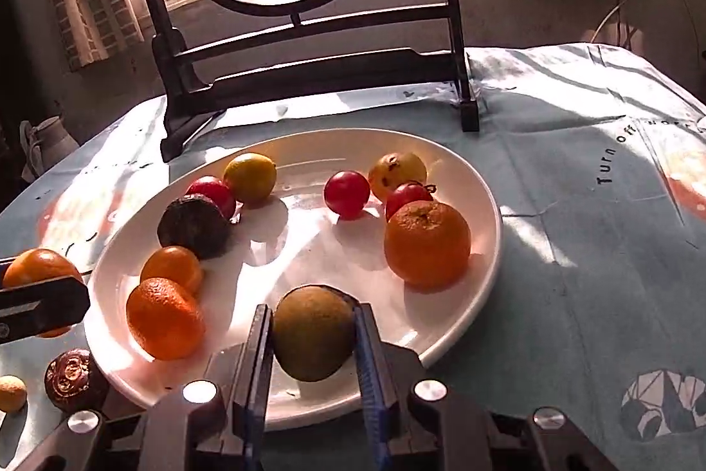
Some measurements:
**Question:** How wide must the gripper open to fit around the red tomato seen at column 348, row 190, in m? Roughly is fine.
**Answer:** 0.03 m

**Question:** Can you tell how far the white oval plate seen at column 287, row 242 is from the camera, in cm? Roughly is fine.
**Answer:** 26 cm

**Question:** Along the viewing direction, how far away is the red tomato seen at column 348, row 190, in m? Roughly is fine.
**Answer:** 0.26 m

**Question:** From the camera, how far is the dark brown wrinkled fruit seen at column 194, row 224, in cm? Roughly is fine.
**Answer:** 25 cm

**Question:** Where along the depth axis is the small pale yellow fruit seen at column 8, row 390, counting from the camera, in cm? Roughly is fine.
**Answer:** 18 cm

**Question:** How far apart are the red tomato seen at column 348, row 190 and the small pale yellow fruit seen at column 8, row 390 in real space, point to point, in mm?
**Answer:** 271 mm

